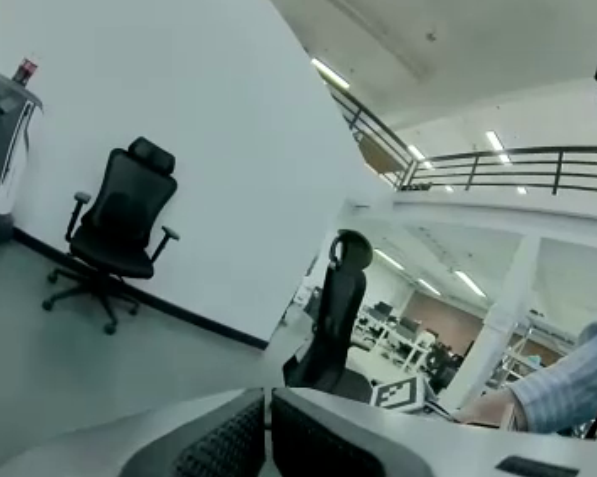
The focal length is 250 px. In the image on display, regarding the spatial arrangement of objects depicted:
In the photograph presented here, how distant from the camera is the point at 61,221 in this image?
144.7cm

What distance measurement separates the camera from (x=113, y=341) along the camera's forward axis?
1.15 metres

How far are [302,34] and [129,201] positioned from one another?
6191 millimetres

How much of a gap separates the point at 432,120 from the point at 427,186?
1.76 m

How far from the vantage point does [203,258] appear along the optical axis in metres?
1.95

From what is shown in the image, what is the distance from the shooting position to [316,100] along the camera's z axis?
2124 millimetres

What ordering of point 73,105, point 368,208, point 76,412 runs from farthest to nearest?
point 368,208 > point 73,105 > point 76,412

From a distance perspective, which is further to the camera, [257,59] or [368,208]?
[368,208]

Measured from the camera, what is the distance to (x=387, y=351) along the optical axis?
599.8 cm

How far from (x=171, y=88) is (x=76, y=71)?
737 mm

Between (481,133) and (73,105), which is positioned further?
(481,133)

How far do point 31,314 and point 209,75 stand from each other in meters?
2.01

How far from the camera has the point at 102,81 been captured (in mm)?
1395

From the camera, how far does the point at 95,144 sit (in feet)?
4.82

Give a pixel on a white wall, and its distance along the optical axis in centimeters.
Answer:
(172, 90), 164.1 centimeters

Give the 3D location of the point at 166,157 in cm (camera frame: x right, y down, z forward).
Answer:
(-94.0, -60.9, 166.9)

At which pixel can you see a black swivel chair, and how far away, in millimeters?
(118, 225), 1495 millimeters

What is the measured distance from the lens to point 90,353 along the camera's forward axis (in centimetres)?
95.3

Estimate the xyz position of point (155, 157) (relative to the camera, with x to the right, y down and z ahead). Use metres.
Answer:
(-1.000, -0.604, 1.627)
